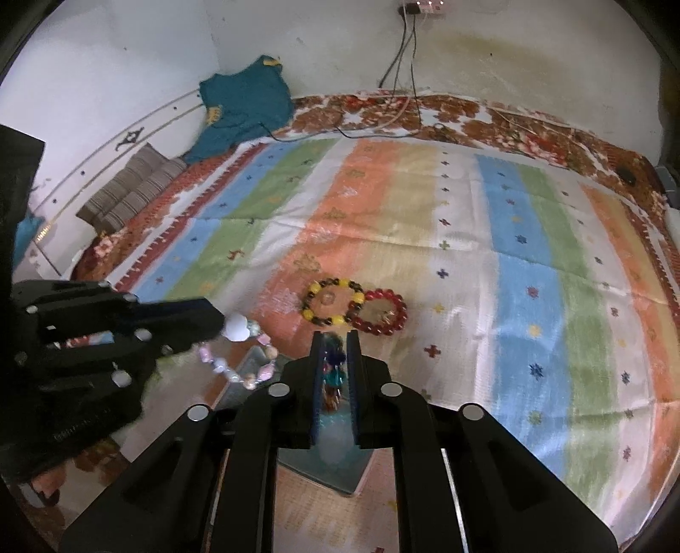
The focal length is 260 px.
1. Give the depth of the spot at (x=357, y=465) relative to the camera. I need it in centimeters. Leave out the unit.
19.8
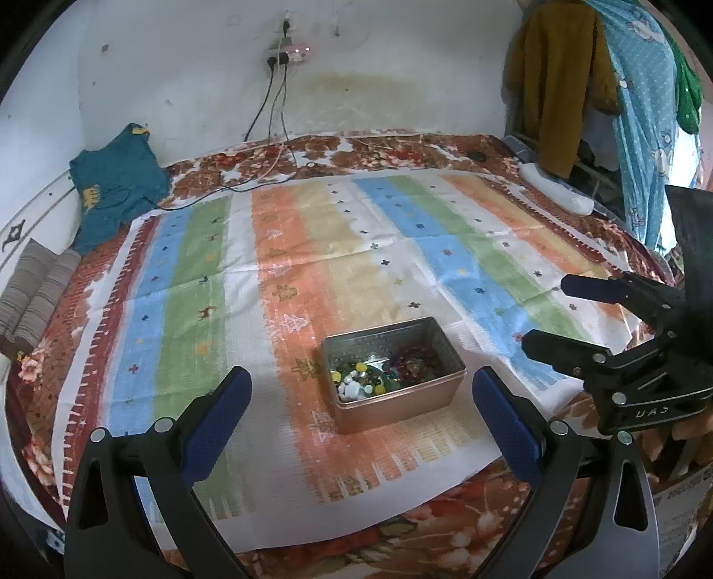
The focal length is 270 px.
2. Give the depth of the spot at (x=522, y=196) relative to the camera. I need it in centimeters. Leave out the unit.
87.3
